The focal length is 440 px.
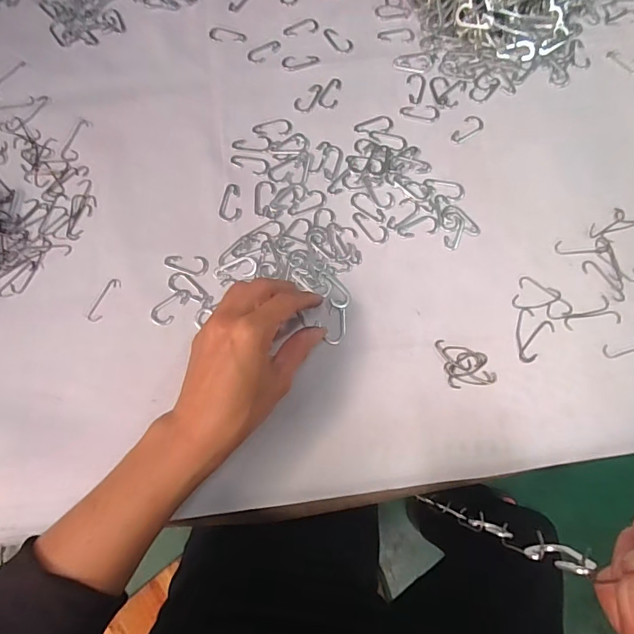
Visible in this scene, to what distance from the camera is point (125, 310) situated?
36.9cm

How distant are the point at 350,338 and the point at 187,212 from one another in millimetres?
184

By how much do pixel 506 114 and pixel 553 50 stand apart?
8.8 cm

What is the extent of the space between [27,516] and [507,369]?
0.38m

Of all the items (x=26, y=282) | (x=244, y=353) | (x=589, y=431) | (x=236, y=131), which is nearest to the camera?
(x=244, y=353)

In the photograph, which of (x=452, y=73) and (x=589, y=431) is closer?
(x=589, y=431)

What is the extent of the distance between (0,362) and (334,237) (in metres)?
0.29

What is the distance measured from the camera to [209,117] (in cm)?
42.0

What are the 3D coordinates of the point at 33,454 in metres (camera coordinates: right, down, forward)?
(-0.218, 0.106, 0.340)

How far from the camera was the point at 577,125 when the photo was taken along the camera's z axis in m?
0.42

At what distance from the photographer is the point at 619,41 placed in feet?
1.44

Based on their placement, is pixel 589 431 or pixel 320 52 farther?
pixel 320 52

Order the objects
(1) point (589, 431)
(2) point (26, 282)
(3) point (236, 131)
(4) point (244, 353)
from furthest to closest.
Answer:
(3) point (236, 131), (2) point (26, 282), (1) point (589, 431), (4) point (244, 353)

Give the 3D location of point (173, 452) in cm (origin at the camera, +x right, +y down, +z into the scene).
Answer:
(-8.4, 7.9, 26.0)

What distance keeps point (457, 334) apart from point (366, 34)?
31.9cm

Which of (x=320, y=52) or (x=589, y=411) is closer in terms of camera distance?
(x=589, y=411)

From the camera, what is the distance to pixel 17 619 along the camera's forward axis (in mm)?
223

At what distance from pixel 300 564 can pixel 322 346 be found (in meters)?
0.16

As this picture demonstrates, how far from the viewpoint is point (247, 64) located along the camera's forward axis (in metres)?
0.44

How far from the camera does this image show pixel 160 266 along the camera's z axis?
37.6 cm

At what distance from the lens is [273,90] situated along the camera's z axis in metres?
0.43

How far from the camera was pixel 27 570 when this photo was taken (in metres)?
0.23

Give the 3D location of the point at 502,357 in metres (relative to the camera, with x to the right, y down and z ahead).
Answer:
(0.147, 0.032, 0.351)
